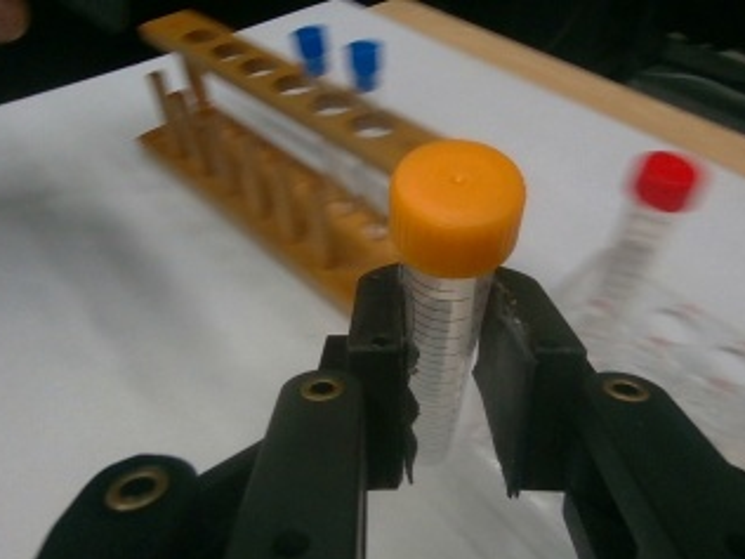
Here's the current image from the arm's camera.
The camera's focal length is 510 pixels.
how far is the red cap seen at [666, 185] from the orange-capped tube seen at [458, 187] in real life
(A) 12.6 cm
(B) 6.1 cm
(A)
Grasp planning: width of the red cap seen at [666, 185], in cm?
1.8 cm
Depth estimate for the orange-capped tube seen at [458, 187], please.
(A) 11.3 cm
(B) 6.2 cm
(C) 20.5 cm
(B)
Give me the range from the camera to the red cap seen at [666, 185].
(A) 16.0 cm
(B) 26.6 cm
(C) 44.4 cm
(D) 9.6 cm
(A)
